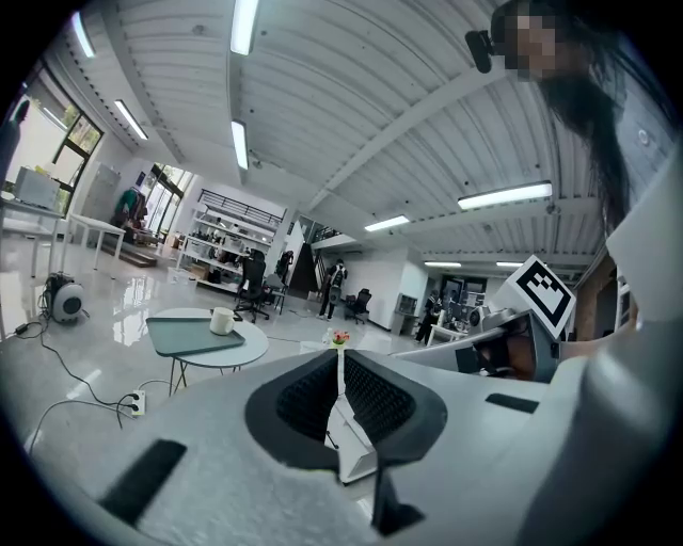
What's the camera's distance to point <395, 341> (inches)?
It's about 152.0 in away.
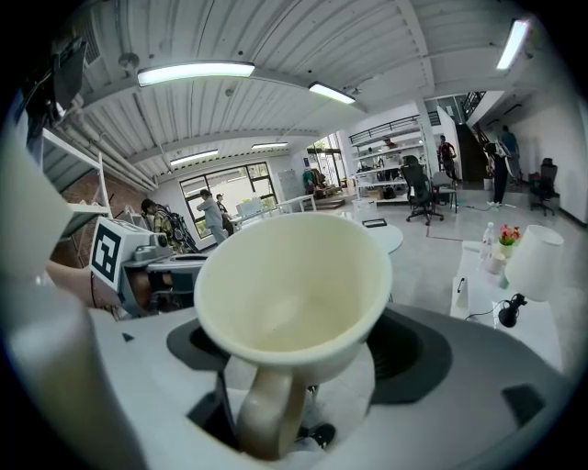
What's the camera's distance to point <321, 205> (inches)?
It's about 202.7 in away.
